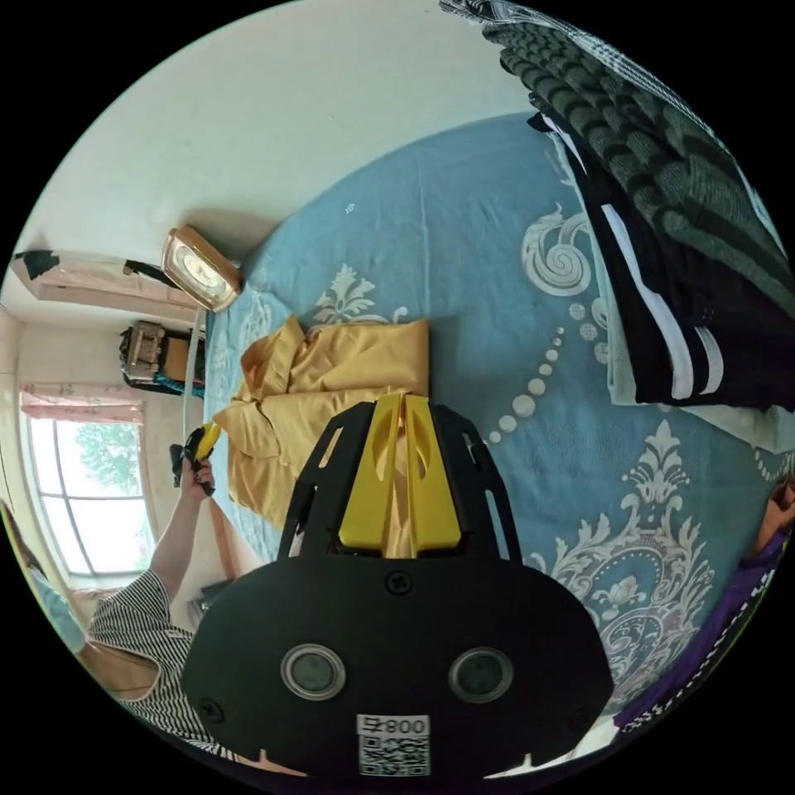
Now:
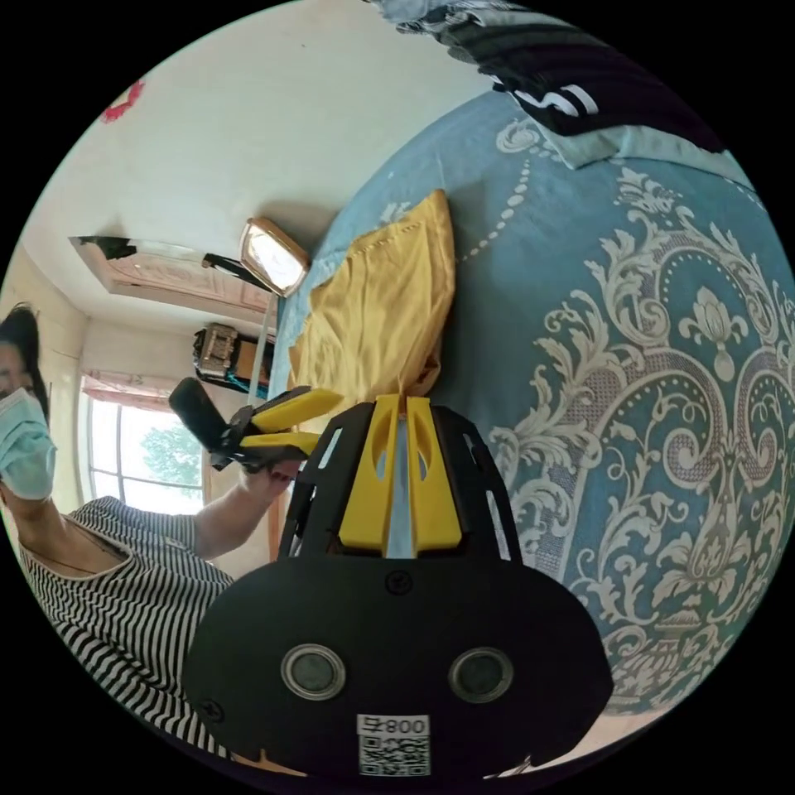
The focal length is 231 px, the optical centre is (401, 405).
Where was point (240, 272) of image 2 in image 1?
[163, 279]
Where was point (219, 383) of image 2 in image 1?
[148, 387]
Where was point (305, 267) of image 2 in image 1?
[237, 287]
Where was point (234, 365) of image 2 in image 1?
[163, 367]
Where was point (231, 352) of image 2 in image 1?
[159, 353]
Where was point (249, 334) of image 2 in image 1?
[177, 330]
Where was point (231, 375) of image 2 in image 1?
[161, 377]
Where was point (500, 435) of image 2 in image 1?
hidden
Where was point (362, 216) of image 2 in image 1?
[305, 256]
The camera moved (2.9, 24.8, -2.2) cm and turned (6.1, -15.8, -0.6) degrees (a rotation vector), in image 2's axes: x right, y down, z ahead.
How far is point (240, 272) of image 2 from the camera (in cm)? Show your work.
Same point in image 1: (163, 279)
Lens distortion: too large to triangulate
Depth by eye ≈ 107.7 cm
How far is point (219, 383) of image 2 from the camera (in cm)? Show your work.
Same point in image 1: (148, 387)
Lens distortion: too large to triangulate
Depth by eye ≈ 222.8 cm
